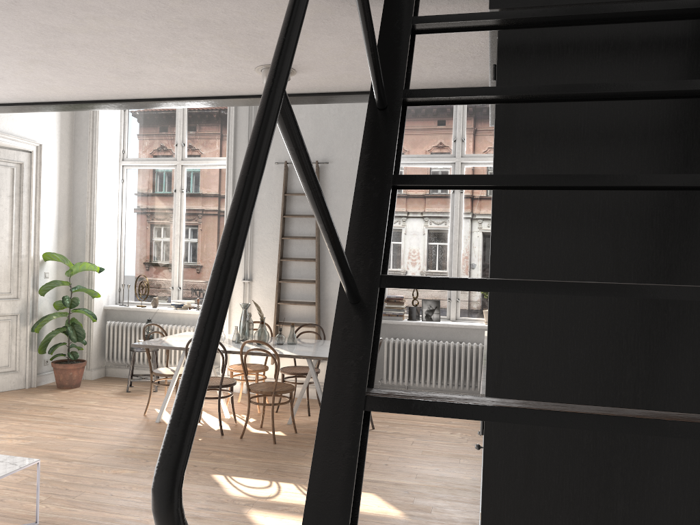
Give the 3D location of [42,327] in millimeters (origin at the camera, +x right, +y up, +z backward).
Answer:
(-3772, -737, -7441)

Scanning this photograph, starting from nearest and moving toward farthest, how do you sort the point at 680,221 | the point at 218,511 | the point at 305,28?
the point at 680,221
the point at 305,28
the point at 218,511

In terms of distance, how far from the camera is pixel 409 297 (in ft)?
24.3

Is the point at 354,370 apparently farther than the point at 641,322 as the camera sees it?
No

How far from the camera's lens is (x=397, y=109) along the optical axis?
1381 millimetres

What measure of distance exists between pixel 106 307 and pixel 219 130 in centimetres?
276

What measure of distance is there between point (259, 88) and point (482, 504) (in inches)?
84.4

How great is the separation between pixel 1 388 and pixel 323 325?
3.79 metres

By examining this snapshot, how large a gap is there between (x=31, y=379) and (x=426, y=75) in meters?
6.58

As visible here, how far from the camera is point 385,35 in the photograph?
59.0 inches

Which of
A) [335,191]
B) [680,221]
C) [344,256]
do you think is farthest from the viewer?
[335,191]

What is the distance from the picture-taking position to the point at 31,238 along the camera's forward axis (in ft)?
23.6

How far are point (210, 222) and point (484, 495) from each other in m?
6.83

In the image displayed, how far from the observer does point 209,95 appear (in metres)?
3.09

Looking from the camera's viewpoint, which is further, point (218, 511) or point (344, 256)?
point (218, 511)

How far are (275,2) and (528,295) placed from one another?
1214mm

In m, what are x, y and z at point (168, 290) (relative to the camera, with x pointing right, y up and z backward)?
(-2.44, -0.30, -8.14)

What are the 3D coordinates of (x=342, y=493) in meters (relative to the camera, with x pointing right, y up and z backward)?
(-0.01, -0.38, -1.01)

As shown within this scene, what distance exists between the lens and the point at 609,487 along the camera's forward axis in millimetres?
1565

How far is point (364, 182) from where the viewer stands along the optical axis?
1.30 m

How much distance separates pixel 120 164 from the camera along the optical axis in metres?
8.24

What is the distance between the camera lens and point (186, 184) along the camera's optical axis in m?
8.08
